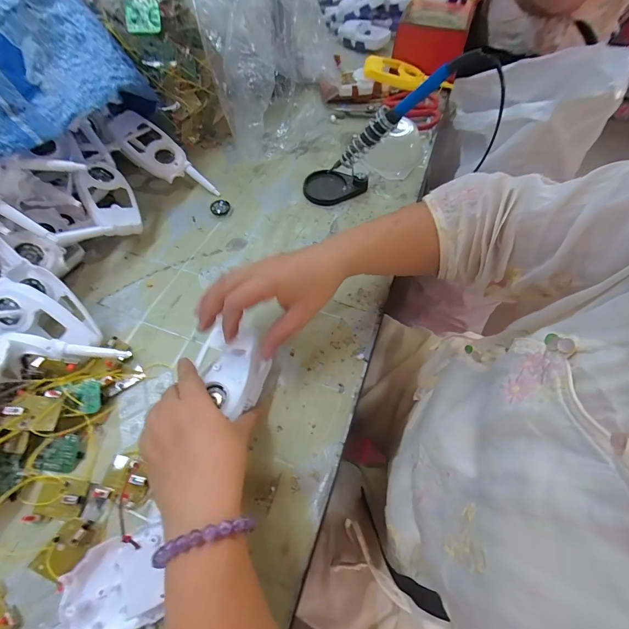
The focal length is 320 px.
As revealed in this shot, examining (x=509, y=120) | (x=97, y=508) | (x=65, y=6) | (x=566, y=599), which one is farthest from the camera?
(x=509, y=120)

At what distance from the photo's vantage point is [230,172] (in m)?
0.495

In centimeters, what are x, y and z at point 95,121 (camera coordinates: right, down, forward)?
(-31.1, -27.4, 45.1)

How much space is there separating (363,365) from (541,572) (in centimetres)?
20.3

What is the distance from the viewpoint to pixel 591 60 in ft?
2.003

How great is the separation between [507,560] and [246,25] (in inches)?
21.34

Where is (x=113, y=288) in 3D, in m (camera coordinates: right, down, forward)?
(-0.251, -0.032, 0.396)

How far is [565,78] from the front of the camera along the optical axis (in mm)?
639

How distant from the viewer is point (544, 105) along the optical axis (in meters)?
0.432

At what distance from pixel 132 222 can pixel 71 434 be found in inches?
9.97

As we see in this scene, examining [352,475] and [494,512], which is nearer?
[494,512]

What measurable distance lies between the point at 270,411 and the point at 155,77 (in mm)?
478

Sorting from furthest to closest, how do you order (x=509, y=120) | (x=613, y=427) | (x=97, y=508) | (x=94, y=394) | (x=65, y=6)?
(x=509, y=120), (x=65, y=6), (x=94, y=394), (x=97, y=508), (x=613, y=427)

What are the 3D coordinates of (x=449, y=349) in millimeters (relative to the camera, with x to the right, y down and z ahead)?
(191, 50, 450)

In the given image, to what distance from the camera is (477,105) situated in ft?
2.363

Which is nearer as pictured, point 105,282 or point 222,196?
point 105,282

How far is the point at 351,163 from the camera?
438 mm

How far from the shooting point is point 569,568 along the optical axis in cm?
16.6

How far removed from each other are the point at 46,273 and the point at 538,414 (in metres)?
0.467

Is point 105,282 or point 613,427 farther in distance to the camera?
point 105,282

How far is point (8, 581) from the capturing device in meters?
0.260

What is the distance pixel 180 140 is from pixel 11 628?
1.896ft

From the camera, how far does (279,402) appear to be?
0.327 m
